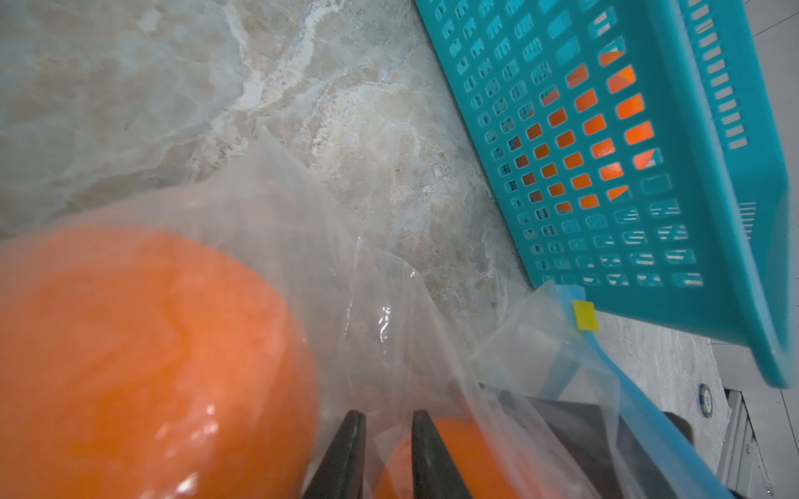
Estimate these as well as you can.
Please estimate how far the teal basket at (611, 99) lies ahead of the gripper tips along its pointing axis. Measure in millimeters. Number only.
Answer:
70
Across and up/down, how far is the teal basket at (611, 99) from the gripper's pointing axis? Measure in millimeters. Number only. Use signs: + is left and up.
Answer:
(-92, 91)
